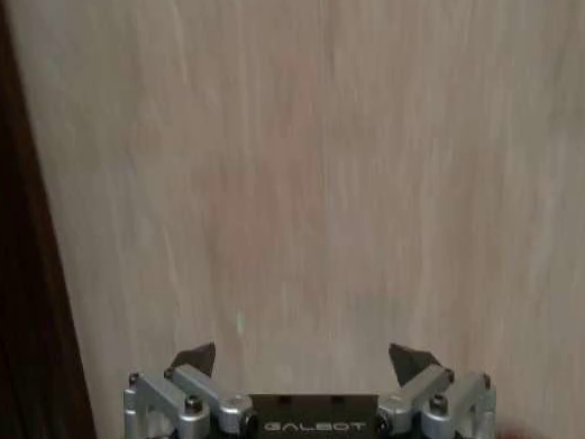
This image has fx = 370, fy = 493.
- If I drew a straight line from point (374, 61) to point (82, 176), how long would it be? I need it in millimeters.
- 250 millimeters.
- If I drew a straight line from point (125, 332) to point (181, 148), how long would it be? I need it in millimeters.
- 146 millimeters.
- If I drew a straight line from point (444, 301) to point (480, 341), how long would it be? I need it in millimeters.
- 43 millimeters.
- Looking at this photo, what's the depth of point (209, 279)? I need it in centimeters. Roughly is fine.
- 32 centimeters.
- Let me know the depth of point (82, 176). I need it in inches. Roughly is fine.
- 12 inches.
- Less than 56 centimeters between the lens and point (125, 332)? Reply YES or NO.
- YES.
